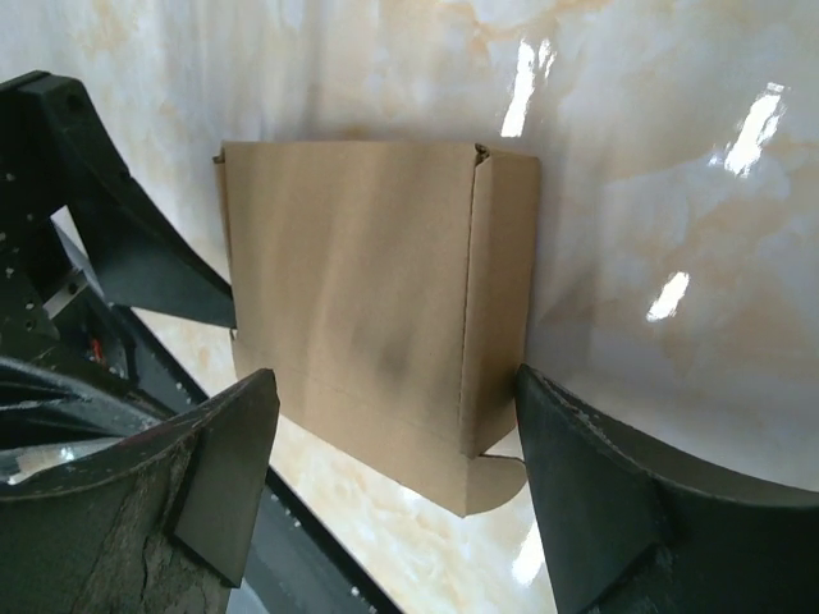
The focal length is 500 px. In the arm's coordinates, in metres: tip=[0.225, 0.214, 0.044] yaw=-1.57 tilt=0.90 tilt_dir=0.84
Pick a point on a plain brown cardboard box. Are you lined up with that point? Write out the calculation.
Plain brown cardboard box: pixel (381, 256)
Going straight down, the gripper lands at: (403, 375)
Gap right in the picture ≈ -0.010 m
Gap up in the picture ≈ 0.035 m
Picture right, in the arm's axes = (cos(yaw), sin(yaw)) = (cos(-1.57), sin(-1.57)) = (0.001, -1.000)
Picture up, in the arm's axes = (-sin(yaw), cos(yaw)) = (1.000, 0.001)
Move = gap right * picture right + gap up * picture up = -0.010 * (0.001, -1.000) + 0.035 * (1.000, 0.001) = (0.035, 0.010) m
New position = tip + move = (0.225, 0.214) + (0.035, 0.010) = (0.260, 0.224) m
Length of the move = sqrt(0.035^2 + 0.010^2) = 0.036 m
Lined up (within 0.02 m)? 0.036 >= 0.02, so no
